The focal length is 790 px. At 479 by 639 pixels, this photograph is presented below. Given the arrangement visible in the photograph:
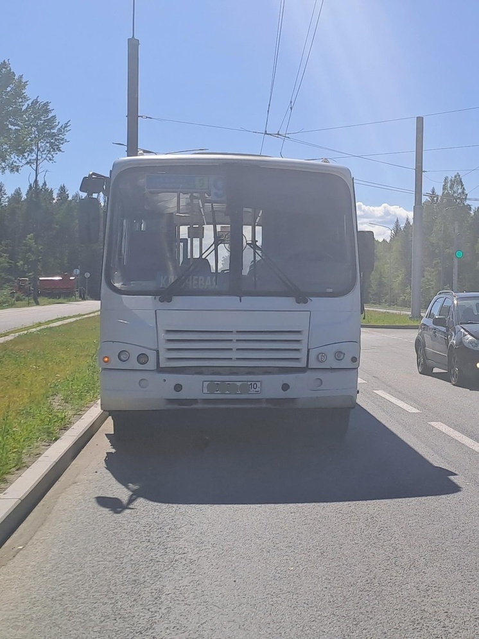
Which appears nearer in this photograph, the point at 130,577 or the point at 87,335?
the point at 130,577

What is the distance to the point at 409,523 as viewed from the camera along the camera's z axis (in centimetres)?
535

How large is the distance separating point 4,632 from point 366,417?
6.75 meters

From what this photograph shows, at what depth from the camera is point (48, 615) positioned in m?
3.84

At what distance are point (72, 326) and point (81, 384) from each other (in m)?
17.9

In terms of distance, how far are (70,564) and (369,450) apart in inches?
154

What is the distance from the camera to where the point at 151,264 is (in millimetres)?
7438

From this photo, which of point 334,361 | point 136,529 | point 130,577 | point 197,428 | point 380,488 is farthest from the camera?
point 197,428

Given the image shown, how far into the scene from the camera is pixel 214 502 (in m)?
5.89

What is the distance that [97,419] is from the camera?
9211 mm

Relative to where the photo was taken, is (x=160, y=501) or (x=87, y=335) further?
(x=87, y=335)

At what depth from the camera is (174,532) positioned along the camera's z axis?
5.18 m

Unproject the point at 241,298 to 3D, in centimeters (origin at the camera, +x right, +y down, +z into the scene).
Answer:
(2, -19, 735)

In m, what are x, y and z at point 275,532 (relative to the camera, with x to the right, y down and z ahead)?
(0.24, 1.39, 5.17)

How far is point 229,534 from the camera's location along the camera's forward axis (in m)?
5.14

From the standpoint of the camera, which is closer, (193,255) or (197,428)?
(193,255)

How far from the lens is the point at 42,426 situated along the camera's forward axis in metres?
8.16

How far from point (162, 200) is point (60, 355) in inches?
406

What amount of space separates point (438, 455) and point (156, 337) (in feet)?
9.47

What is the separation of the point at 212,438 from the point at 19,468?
2.42 meters

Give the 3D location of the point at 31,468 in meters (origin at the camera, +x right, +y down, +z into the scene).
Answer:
(-1.71, 1.22, 6.50)

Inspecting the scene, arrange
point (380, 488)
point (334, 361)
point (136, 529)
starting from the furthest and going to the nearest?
point (334, 361)
point (380, 488)
point (136, 529)

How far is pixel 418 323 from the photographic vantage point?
35.8 m
